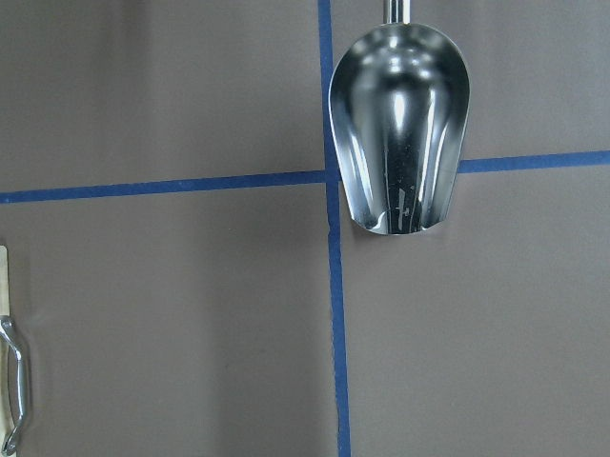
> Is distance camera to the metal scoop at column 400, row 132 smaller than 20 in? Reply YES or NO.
YES
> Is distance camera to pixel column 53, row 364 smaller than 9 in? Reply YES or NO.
NO
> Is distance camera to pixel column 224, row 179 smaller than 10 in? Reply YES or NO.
NO
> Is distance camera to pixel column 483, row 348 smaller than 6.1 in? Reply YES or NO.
NO
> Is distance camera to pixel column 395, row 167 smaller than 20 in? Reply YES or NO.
YES
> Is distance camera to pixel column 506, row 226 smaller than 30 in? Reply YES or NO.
YES
